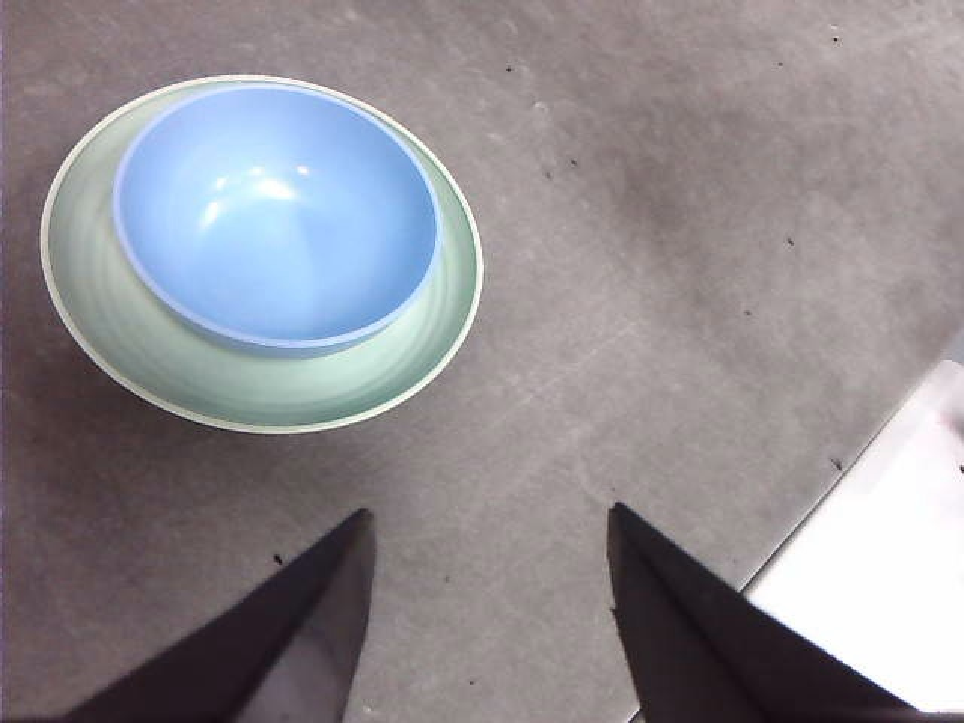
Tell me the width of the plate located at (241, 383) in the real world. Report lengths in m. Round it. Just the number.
0.20
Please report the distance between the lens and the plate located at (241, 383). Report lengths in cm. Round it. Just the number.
31
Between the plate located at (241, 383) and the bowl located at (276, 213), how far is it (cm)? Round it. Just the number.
10
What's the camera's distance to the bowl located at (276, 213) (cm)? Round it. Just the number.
35
